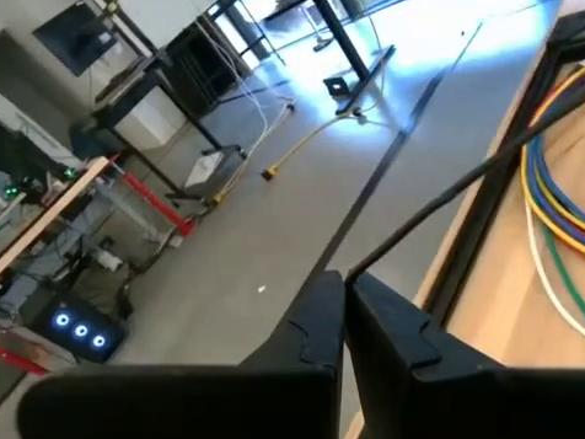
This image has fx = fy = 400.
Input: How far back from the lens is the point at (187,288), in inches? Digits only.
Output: 93.1
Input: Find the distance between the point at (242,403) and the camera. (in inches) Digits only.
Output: 1.4
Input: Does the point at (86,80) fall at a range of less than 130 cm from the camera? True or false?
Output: False.
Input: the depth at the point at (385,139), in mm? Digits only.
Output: 2187
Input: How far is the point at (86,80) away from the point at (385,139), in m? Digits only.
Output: 2.010
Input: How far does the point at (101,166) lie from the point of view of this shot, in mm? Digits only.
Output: 2495
